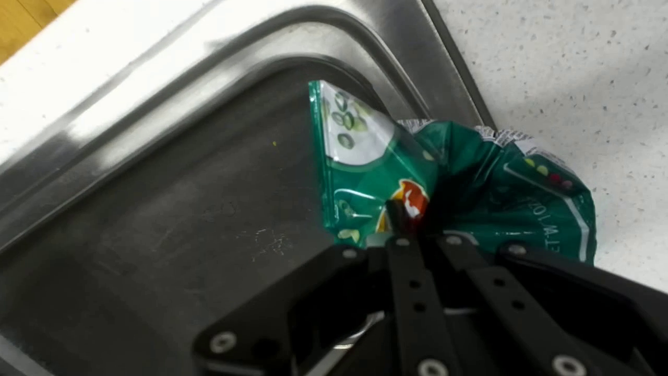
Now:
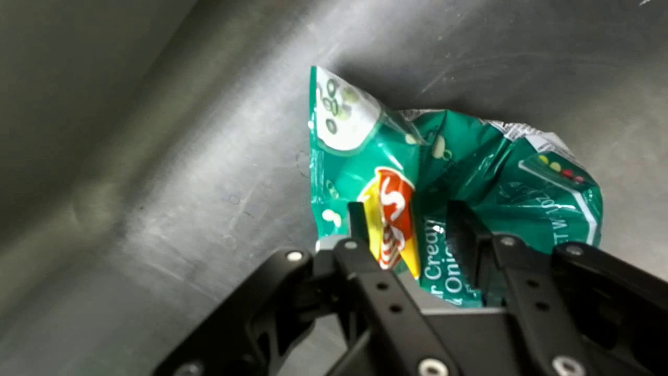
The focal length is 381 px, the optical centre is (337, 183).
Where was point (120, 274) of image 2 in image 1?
[81, 269]
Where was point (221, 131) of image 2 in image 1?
[162, 193]
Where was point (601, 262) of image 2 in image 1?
on the gripper
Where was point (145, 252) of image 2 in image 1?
[98, 256]
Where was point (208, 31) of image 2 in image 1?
[165, 147]
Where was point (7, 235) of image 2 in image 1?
[31, 241]
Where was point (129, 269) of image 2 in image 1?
[86, 266]
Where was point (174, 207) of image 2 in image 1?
[123, 231]
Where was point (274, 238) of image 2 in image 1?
[184, 255]
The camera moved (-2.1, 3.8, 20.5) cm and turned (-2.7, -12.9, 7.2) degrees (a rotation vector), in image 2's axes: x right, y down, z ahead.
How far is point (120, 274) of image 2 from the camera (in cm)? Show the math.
Same point in image 1: (81, 269)
Lens distortion: small
Corrected for the turn = (81, 269) rotated by (2.7, 12.9, -7.2) degrees = (202, 265)
Shift in x = 202 - 120 = 82 px
Pixels from centre = 202 - 337 = -135 px
Depth = (focal length * move right - pixels from centre * move ahead) / shift = (381 * (-2.1) - (-135) * 20.5) / 82 = (-800.1 - (-2767.5)) / 82 = 1967.4 / 82 = 24.0 cm
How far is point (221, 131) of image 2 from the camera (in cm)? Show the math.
Same point in image 1: (162, 193)
Lens distortion: small
Corrected for the turn = (162, 193) rotated by (2.7, 12.9, -7.2) degrees = (259, 190)
Shift in y = 190 - 131 = 59 px
Pixels from centre = 190 - 183 = 7 px
Depth = (focal length * move down - pixels from centre * move ahead) / shift = (381 * 3.8 - 7 * 20.5) / 59 = (1447.8 - 143.5) / 59 = 1304.3 / 59 = 22.1 cm
